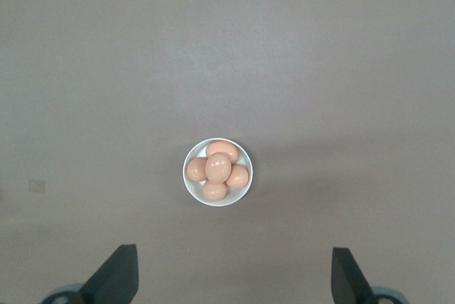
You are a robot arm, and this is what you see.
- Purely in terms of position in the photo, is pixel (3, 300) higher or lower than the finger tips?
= lower
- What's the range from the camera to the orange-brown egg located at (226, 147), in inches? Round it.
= 22
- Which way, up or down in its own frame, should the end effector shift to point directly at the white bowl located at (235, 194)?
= down
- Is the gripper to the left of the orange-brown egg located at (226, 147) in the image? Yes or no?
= no
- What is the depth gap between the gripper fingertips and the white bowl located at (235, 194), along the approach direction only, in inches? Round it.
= 16
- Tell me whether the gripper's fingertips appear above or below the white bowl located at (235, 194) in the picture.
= below
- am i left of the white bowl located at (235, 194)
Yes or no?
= no
